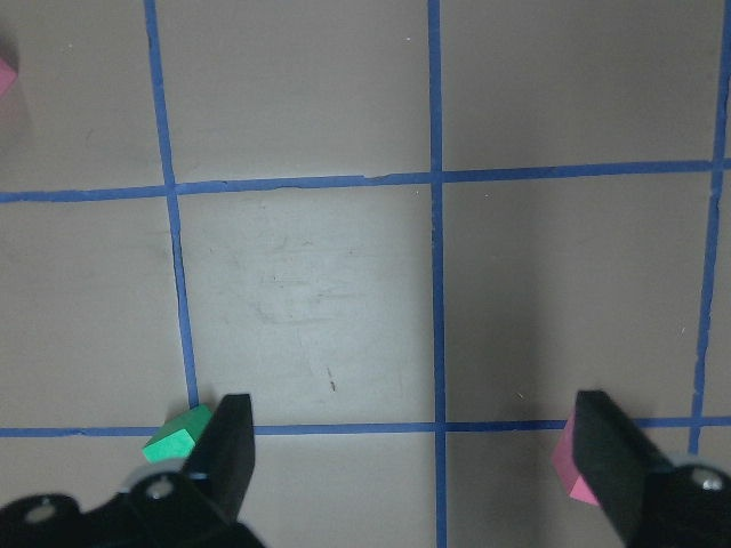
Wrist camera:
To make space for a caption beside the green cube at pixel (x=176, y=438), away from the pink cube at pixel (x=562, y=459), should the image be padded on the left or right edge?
left
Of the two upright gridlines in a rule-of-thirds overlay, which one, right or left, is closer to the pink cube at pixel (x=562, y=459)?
right
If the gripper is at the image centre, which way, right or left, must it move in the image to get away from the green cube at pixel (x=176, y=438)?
right
